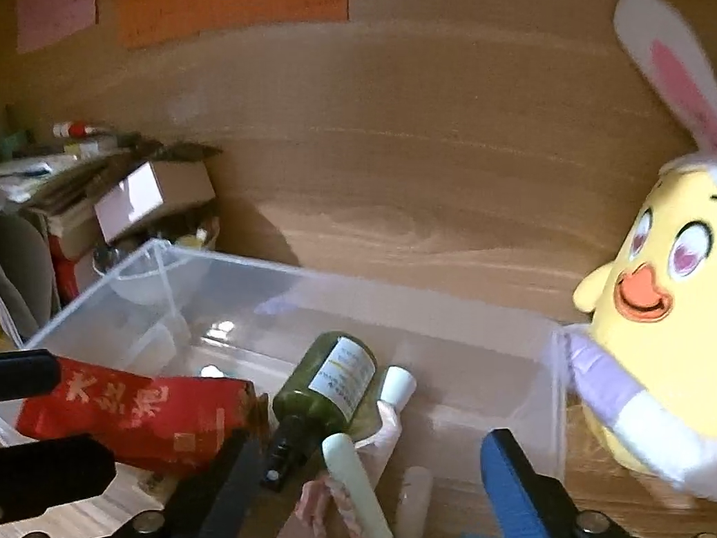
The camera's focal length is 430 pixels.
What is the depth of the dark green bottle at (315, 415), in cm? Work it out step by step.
Physical size ≈ 3.6 cm
Edge pixels: (280, 390), (339, 432)
Apparent size = √((339 - 280)² + (432 - 390)²) = 72 px
Depth = focal length · physical size / apparent size = 430 · 3.6 / 72 = 21.5 cm
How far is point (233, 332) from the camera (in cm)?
28.1
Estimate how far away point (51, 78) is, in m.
0.290
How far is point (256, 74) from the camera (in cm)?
26.4
